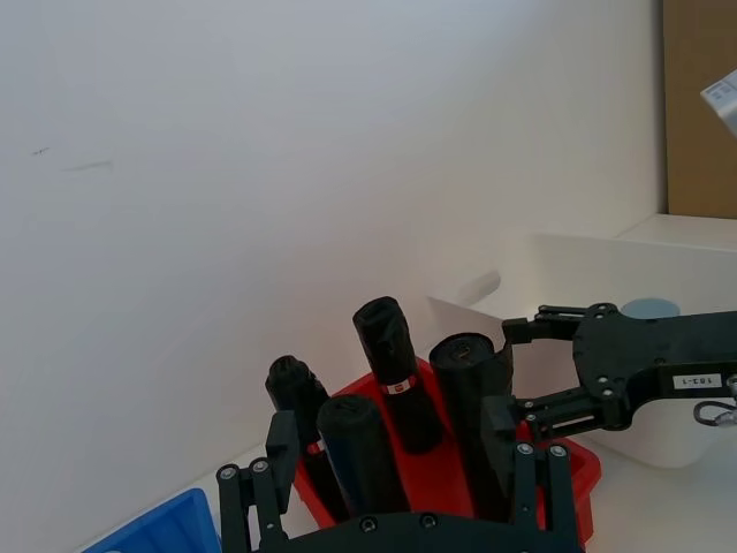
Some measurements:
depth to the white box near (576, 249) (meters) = 0.555
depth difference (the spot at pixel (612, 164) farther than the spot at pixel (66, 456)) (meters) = 0.316
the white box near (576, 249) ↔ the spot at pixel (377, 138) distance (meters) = 0.278
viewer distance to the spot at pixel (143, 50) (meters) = 0.417
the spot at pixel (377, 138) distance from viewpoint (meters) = 0.544
